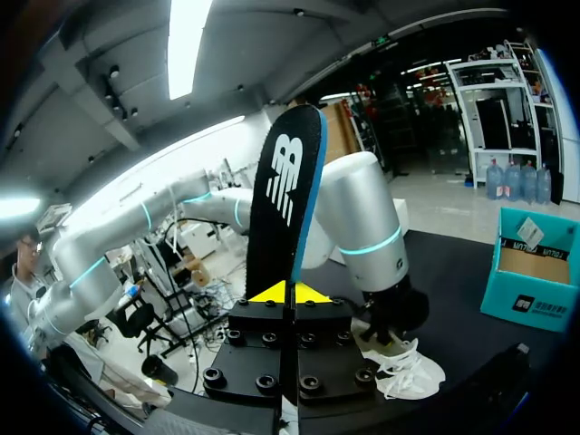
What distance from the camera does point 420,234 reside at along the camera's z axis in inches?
25.84

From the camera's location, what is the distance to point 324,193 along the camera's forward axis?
0.749ft

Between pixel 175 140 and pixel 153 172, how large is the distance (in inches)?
36.64

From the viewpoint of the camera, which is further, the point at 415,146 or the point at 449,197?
the point at 415,146

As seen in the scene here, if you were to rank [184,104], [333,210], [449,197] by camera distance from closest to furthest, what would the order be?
1. [333,210]
2. [449,197]
3. [184,104]

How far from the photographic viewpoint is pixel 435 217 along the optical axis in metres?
1.835

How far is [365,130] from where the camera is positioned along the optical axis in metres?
3.126

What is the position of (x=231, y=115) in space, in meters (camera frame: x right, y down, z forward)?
(-1.555, -2.550, 4.364)

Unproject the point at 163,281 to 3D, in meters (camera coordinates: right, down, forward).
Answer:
(-1.398, 0.741, 1.670)

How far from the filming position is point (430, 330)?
0.317m

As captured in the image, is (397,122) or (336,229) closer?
(336,229)

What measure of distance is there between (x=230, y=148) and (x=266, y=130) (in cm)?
114.0

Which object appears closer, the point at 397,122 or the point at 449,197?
the point at 449,197

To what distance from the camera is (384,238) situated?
0.223 metres

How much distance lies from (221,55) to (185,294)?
3.719 metres

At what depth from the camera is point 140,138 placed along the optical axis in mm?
3299

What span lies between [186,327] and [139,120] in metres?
4.087

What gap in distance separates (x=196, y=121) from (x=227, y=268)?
3.613m

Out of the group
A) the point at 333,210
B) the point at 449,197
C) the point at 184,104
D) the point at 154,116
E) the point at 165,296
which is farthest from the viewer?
the point at 184,104

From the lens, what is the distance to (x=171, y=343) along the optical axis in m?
1.436

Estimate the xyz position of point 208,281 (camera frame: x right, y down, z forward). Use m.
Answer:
(-1.230, 1.009, 2.555)

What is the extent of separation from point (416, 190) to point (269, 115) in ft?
13.701

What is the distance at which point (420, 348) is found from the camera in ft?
0.952
